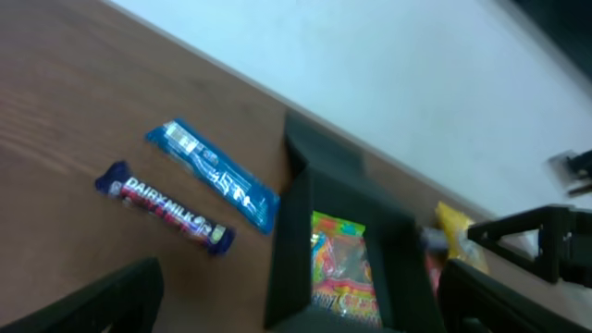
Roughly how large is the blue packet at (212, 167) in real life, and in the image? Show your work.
Real span ≈ 17.4 cm
Endpoints: (161, 126), (274, 217)
Span in the image = √((274 - 161)² + (217 - 126)²) = 145 px
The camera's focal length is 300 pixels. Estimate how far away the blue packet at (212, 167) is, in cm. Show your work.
Distance = focal length · real span / span in the image = 300 · 17.4 / 145 = 36.0 cm
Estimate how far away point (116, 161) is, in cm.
33.0
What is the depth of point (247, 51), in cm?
57.1
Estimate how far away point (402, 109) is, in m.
0.664
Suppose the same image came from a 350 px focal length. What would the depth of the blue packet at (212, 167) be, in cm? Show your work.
Distance = focal length · real span / span in the image = 350 · 17.4 / 145 = 42.0 cm
